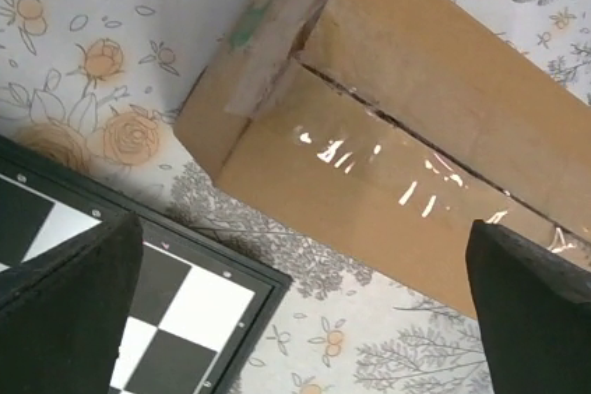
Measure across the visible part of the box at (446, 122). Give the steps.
Real size ≈ 9.5 cm
Edges: (357, 258), (501, 40)
Size in the image = √((501 − 357)² + (258 − 40)²) = 261 px
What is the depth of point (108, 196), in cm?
27.7
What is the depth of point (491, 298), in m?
0.131
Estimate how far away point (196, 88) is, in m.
0.292
